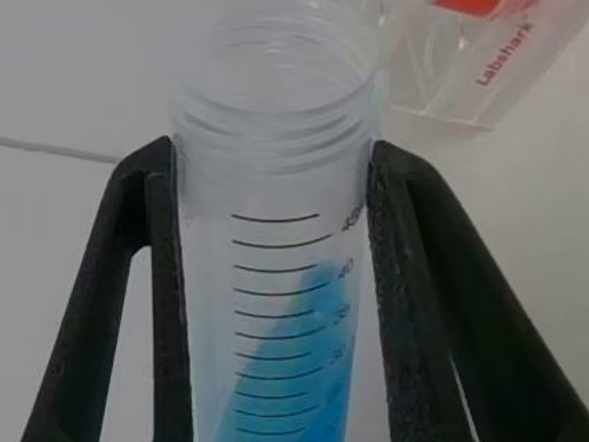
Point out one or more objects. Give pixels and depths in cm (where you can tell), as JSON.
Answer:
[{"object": "tube", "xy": [275, 325], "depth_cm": 14.1}, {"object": "clear rack", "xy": [475, 21]}]

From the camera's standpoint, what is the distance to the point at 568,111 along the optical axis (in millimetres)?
377

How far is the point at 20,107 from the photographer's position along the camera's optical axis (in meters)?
0.44

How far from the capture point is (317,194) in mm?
131

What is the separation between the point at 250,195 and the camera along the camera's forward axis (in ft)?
0.42

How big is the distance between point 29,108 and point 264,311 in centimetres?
33.4

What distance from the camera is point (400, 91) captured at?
1.287 feet

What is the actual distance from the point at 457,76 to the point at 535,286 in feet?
0.31

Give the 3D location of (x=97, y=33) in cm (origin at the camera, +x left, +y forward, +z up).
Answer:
(11.1, 48.8, 10.5)

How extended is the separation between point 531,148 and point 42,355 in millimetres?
228

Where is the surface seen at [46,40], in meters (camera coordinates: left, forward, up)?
(0.135, 0.469, 0.097)

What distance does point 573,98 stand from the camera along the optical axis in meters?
0.38

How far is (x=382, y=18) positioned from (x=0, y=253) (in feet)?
0.64

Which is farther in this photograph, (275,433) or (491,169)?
(491,169)

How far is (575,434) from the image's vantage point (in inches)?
3.26

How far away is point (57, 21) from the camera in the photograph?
48.1 centimetres
